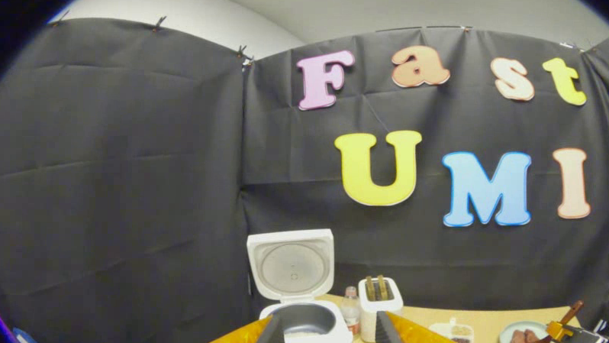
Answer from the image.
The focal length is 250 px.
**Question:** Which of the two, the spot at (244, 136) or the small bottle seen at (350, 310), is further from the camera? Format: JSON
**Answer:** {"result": "spot at (244, 136)"}

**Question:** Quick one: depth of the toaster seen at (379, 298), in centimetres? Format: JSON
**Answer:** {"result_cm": 64.6}

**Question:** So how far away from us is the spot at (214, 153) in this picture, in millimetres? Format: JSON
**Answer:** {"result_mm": 1148}

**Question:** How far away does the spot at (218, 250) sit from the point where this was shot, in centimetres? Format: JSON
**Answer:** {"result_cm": 105.8}

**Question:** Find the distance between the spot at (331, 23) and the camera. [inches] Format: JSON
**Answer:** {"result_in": 101.7}

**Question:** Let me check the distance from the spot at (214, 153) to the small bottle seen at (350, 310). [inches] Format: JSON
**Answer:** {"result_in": 38.5}

